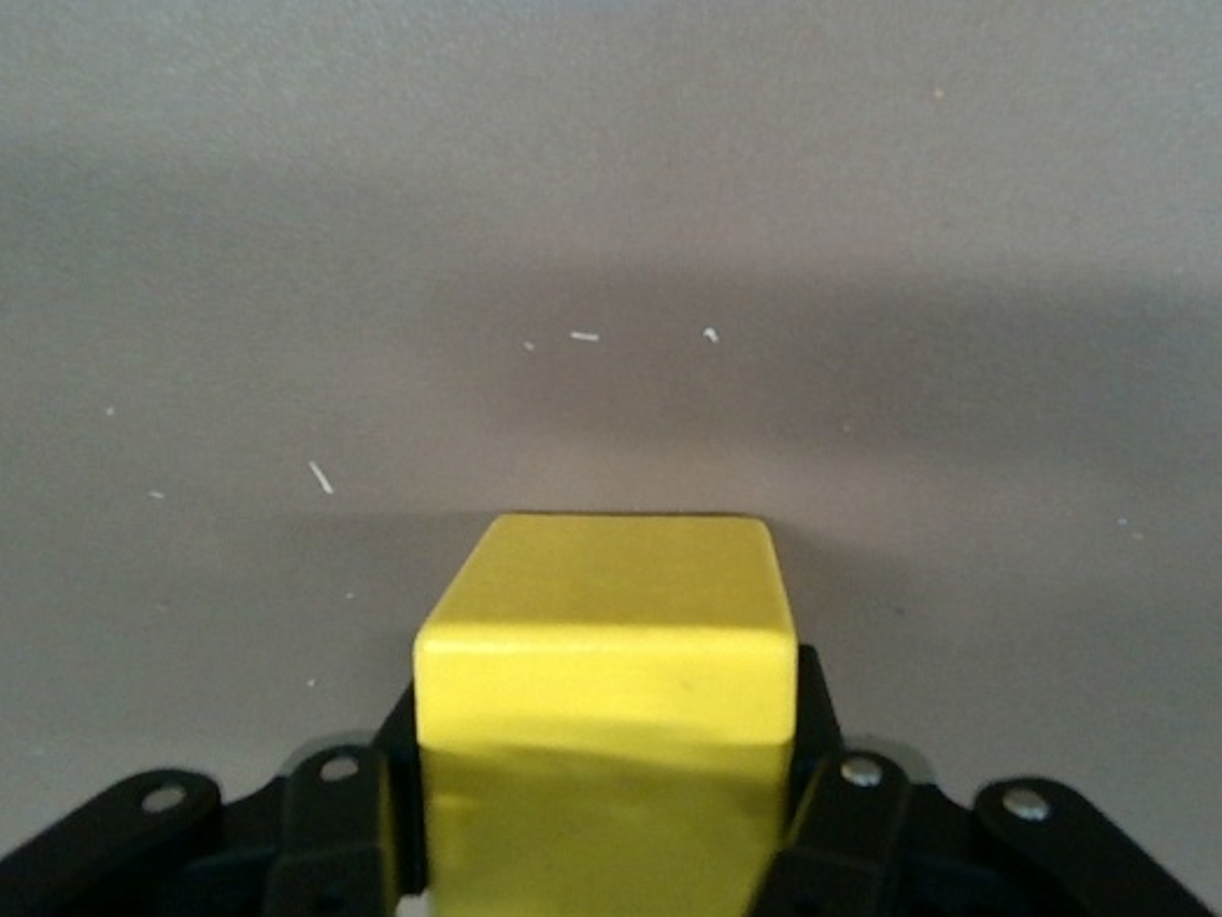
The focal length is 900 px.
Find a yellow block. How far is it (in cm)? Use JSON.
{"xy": [608, 659], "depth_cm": 12.1}
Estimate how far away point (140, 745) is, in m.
0.175
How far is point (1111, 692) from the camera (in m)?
0.174
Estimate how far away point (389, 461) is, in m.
0.161
